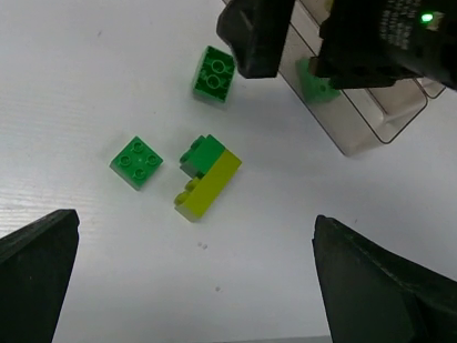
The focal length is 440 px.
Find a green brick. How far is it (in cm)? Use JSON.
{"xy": [204, 152], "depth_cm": 36.9}
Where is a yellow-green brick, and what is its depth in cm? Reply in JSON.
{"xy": [202, 191], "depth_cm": 36.2}
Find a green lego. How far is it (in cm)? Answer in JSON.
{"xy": [135, 164], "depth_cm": 36.0}
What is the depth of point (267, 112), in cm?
43.0
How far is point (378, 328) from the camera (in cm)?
9.0
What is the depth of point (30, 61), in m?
0.367
